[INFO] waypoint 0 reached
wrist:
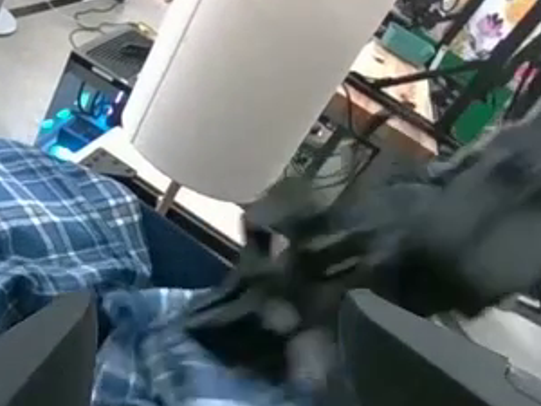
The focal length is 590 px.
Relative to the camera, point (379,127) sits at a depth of 162 cm.
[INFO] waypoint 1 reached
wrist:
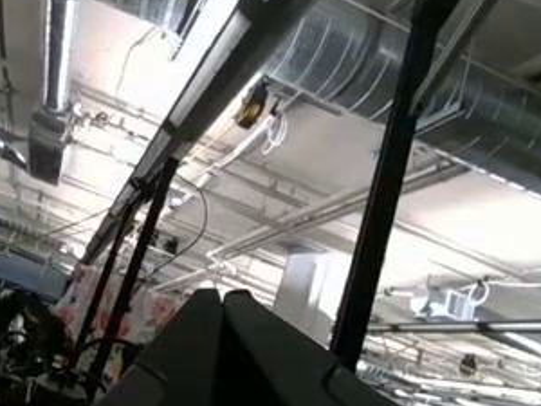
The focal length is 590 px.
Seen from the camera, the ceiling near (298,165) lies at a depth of 493 cm.
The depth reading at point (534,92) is 312 cm.
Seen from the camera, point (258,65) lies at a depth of 235 cm.
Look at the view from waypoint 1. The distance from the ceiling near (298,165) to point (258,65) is 261 cm.
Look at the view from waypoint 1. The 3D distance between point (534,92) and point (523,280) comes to 289 cm.
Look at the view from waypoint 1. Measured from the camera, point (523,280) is 557 cm away.
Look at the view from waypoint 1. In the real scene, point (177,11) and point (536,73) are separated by 181 cm, point to point.
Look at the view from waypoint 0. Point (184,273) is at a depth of 52 cm.
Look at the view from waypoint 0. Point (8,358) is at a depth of 7 cm.
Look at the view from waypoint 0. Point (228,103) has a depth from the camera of 47 cm.
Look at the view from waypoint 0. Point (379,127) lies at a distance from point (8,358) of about 159 cm.
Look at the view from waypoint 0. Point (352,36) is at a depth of 48 cm.
